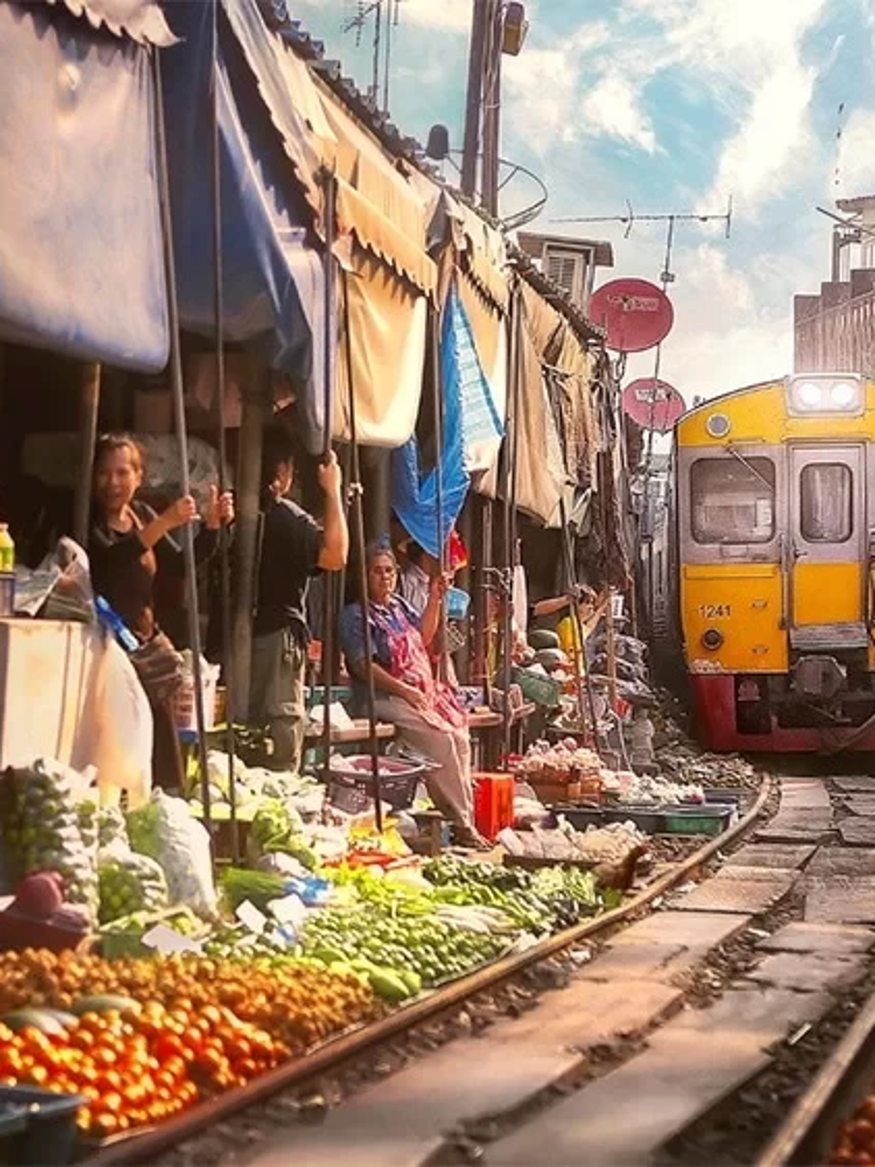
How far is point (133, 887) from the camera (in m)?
6.82
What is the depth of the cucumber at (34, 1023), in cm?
538.7
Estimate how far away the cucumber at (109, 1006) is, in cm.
558.6
